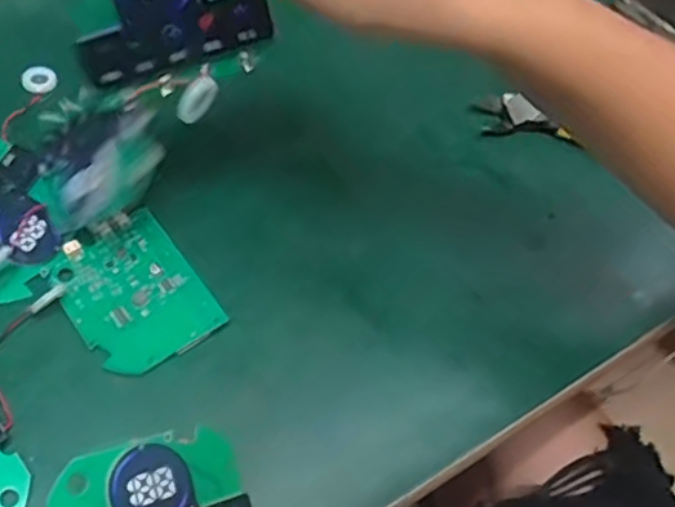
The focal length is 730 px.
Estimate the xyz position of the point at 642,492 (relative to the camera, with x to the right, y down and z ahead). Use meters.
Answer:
(0.240, 0.192, 0.603)

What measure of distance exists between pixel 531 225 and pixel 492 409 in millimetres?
120

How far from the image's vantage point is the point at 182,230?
38.6 centimetres

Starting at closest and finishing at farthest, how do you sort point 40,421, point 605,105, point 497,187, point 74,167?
point 605,105 → point 40,421 → point 74,167 → point 497,187

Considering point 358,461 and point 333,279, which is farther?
point 333,279

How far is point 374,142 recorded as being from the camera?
0.443m

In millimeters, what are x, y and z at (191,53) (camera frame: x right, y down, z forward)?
(-63, -84, 314)

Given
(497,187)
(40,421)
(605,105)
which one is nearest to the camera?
(605,105)

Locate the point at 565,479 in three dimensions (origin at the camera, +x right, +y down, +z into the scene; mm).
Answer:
(185, 187, 612)

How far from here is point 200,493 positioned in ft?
0.976

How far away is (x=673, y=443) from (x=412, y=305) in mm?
1059

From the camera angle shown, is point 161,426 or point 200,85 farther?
point 161,426

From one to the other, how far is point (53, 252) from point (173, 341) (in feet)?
0.271

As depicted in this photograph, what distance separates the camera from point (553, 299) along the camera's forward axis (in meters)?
0.431

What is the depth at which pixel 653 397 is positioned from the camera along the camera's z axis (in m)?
1.298

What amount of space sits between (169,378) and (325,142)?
0.552ft

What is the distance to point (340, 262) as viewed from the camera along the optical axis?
15.83 inches

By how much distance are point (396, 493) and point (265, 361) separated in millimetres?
91

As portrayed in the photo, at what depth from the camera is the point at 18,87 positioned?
16.76 inches

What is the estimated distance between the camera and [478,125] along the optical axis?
0.466 m

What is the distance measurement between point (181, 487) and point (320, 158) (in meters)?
0.212

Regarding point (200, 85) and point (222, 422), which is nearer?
point (200, 85)

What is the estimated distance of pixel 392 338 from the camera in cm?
39.0
